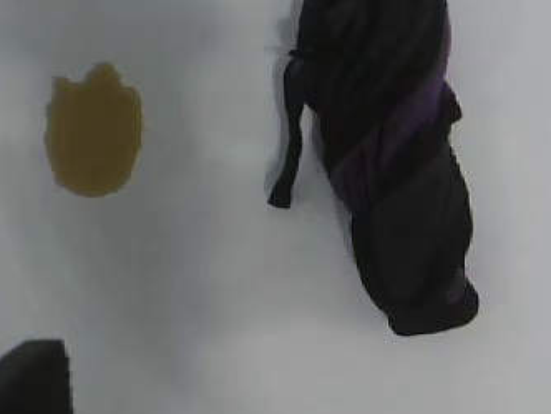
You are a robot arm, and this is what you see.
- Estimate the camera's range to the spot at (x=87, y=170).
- 31.2 centimeters
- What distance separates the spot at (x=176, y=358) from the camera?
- 30.0 centimeters
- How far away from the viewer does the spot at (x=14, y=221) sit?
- 32.2 centimeters
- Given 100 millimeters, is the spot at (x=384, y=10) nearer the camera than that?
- Nope
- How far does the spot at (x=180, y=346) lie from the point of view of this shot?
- 29.9 centimeters
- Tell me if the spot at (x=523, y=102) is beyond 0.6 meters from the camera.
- Nope
